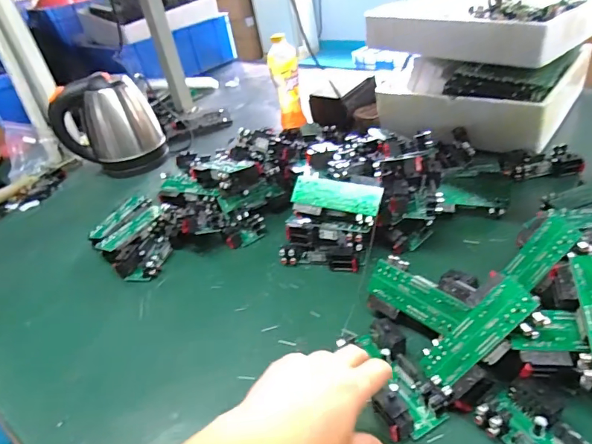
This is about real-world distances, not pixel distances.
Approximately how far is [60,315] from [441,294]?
514mm

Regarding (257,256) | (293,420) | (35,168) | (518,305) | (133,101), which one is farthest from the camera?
(35,168)

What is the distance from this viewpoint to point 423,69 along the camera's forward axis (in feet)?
2.710

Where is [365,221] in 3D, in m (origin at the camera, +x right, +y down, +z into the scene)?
(0.095, 0.000, 0.564)

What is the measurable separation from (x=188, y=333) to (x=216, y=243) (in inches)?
7.32

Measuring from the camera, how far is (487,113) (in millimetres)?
722

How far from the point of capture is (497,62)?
73.7 cm

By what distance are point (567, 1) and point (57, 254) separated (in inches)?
40.14

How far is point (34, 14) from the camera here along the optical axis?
1.542 meters

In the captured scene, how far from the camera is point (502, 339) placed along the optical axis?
36.7 centimetres

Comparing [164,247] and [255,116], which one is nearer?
[164,247]

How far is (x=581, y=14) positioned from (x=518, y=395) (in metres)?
0.672

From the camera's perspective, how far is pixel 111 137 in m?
0.949

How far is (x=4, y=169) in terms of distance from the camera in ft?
3.463

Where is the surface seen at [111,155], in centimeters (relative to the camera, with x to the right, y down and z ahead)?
(-40.6, -14.7, 96.2)

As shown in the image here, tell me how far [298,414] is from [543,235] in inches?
12.66

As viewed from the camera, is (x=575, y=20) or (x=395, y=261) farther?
(x=575, y=20)

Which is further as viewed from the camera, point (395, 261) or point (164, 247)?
point (164, 247)

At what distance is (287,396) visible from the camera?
293mm

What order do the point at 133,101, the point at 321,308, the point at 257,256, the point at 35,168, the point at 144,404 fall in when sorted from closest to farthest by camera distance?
the point at 144,404 < the point at 321,308 < the point at 257,256 < the point at 133,101 < the point at 35,168

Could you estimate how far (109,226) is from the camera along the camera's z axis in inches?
28.85

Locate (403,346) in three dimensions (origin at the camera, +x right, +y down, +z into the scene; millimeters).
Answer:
(115, 134, 446)

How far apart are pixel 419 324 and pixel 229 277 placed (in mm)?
280
